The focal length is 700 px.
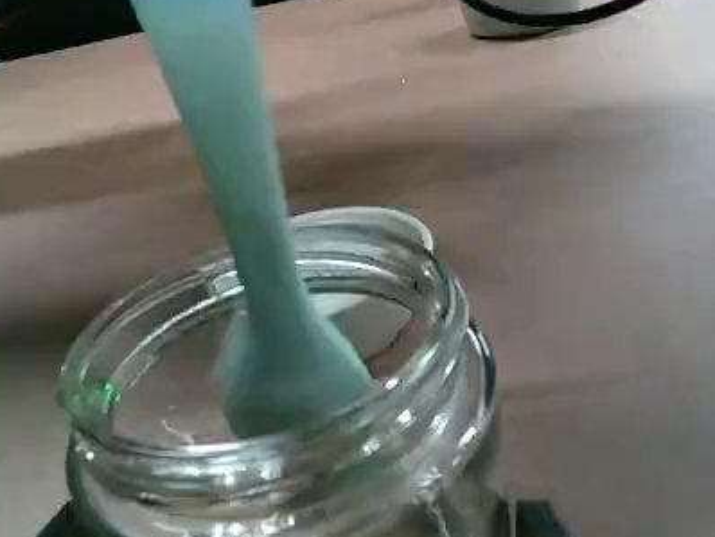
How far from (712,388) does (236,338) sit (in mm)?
127

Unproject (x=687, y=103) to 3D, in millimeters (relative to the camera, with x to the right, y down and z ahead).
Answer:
(181, -91, 380)

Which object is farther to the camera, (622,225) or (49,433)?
(622,225)

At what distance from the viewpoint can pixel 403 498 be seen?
4.97 inches

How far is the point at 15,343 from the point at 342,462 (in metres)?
0.217

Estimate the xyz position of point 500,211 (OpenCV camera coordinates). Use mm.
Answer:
(63, -25, 309)

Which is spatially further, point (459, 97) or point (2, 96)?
point (2, 96)

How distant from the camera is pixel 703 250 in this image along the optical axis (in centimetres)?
24.8

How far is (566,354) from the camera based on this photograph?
0.694 feet

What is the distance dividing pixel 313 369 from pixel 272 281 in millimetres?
20

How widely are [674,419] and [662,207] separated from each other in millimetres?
128

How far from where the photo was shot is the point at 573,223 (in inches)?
11.23

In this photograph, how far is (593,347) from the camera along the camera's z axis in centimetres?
21.3

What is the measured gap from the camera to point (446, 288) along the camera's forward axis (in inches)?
6.19

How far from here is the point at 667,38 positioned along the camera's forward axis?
50.8 cm

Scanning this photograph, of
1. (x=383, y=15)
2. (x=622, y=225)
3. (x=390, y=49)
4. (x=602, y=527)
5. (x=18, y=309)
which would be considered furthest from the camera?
(x=383, y=15)

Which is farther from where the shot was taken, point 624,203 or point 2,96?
point 2,96

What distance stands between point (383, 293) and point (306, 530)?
83mm

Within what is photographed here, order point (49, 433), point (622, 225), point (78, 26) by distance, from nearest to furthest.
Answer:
point (49, 433)
point (622, 225)
point (78, 26)

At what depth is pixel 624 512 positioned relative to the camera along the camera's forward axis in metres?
0.158

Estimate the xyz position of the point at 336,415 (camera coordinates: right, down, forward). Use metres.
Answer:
(-0.004, 0.025, 0.120)

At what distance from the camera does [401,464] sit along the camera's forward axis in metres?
0.126

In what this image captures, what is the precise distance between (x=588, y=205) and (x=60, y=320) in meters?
0.232
